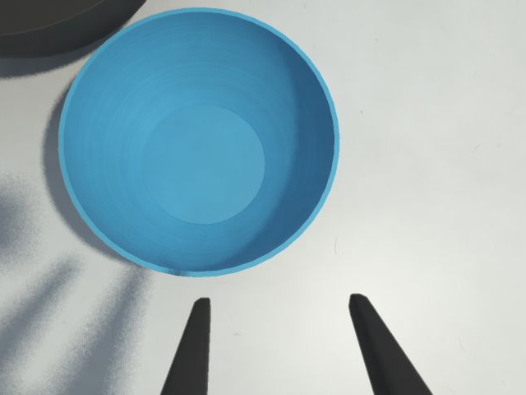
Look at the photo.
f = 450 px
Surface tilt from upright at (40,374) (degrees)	90 degrees
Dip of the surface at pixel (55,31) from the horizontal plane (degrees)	86 degrees
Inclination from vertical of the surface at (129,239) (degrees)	22 degrees
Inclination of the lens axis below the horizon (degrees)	78 degrees
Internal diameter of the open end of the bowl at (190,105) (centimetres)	14.3 cm
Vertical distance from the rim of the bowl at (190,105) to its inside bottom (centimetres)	5.8 cm
